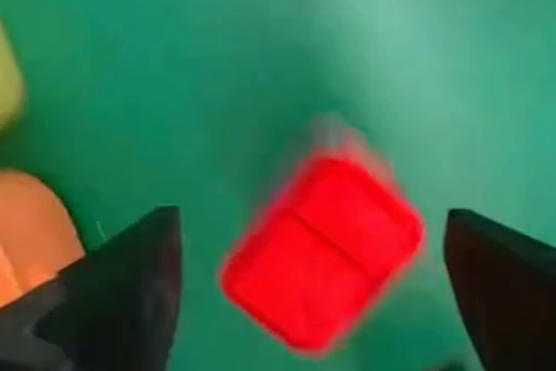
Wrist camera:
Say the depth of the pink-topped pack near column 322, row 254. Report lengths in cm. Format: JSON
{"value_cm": 18.8}
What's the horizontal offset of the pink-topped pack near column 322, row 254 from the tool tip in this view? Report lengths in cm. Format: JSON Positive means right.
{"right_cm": 1.0}
